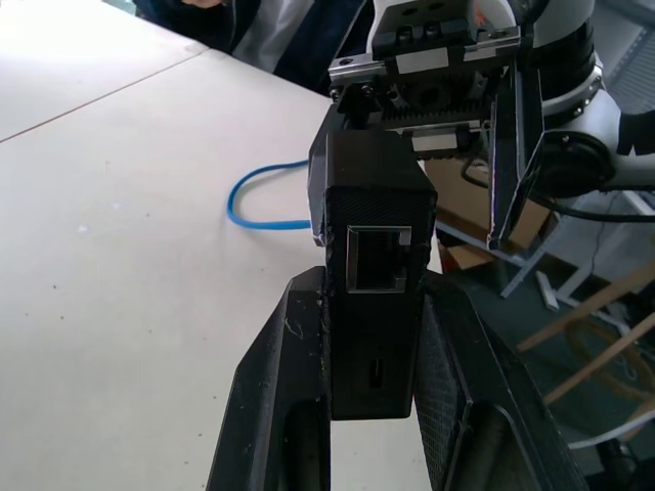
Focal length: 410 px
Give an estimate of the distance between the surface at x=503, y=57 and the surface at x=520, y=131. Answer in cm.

3.8

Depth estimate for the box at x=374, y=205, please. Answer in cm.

7.7

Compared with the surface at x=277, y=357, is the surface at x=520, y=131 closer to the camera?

No

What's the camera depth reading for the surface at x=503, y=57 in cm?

14.2

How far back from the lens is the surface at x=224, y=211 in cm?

34.7

